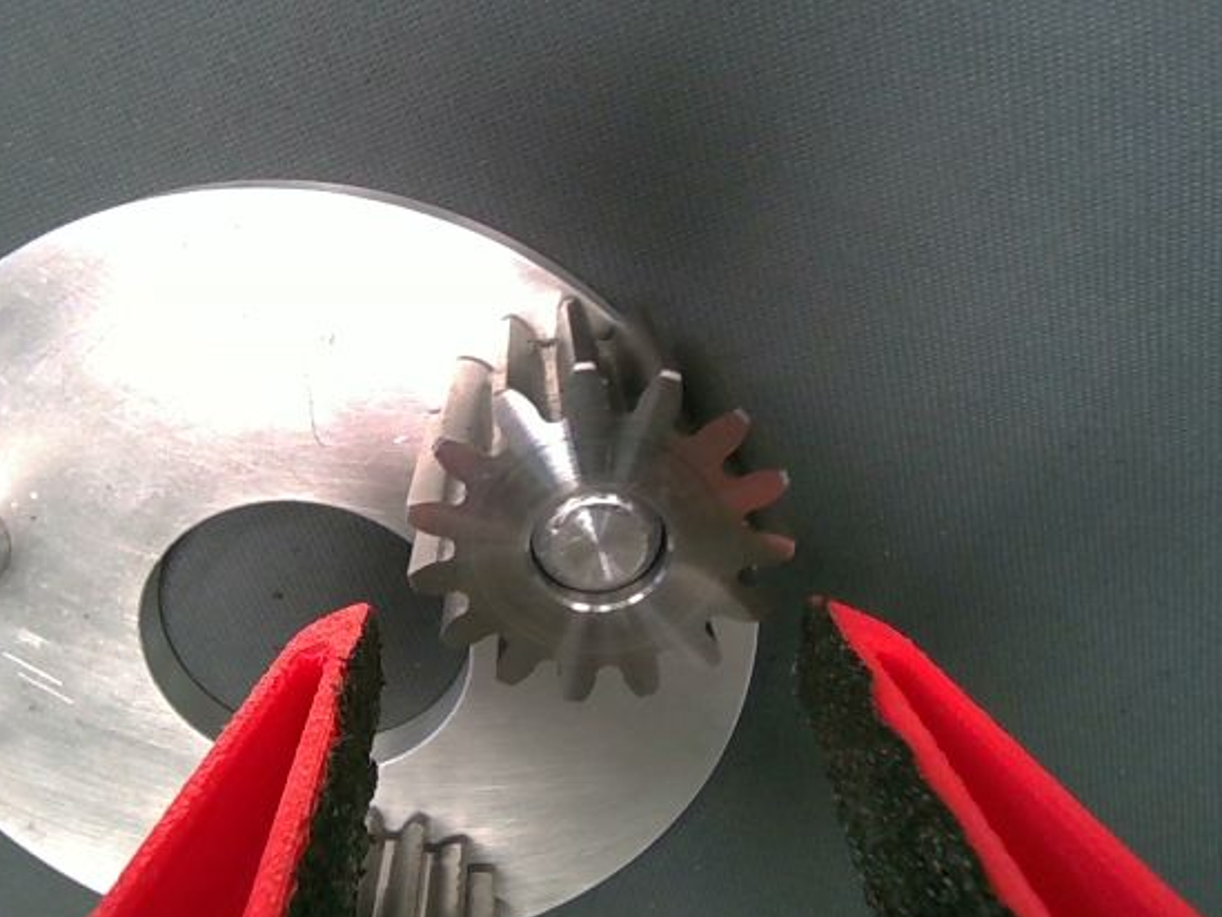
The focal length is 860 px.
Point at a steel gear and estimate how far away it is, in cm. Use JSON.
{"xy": [586, 537], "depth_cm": 9.5}
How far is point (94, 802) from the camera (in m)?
0.148
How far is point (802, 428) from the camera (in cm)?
12.4
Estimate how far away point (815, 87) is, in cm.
10.6
